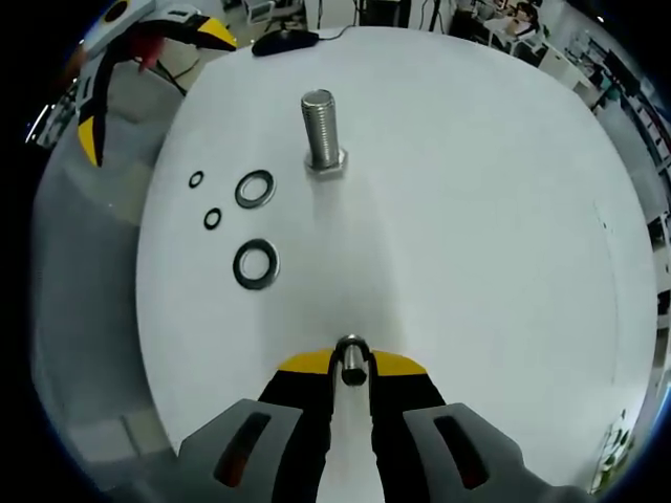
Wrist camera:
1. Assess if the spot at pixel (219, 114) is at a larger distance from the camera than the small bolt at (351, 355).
yes
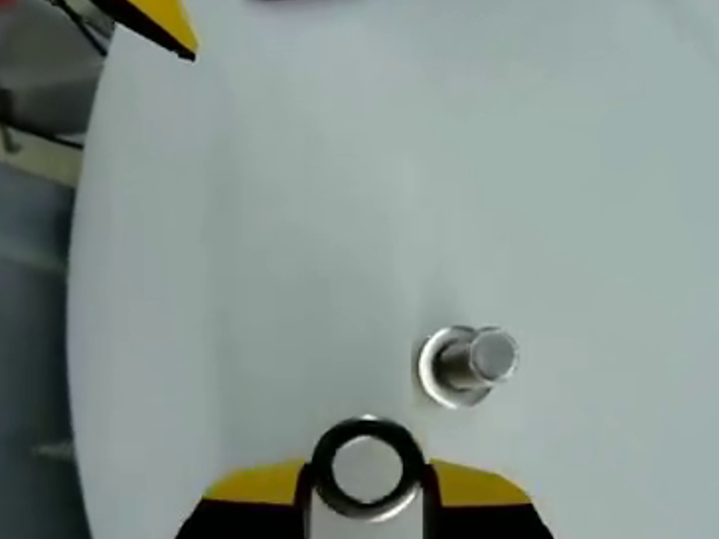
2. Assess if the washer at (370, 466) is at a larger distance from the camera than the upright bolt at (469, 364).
yes
